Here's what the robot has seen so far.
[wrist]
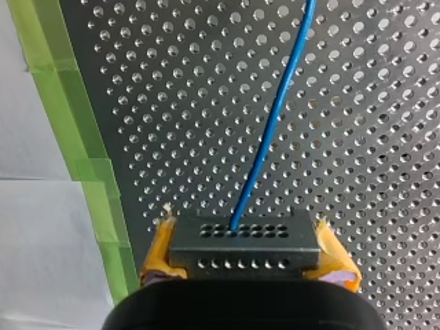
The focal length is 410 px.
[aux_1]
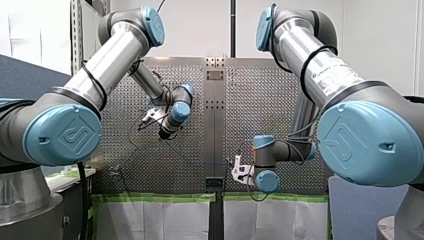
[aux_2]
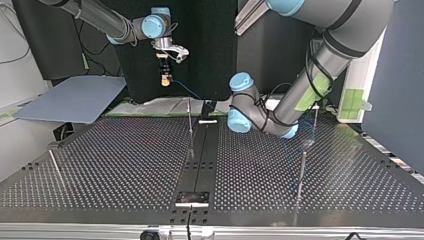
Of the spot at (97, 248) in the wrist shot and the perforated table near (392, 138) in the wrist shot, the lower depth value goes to the perforated table near (392, 138) in the wrist shot.
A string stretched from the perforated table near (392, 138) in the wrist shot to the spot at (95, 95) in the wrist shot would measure 284 mm.
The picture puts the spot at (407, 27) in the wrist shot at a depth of 331 mm.
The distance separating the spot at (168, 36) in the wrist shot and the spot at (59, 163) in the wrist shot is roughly 188 mm.
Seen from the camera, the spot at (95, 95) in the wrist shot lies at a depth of 411 mm.
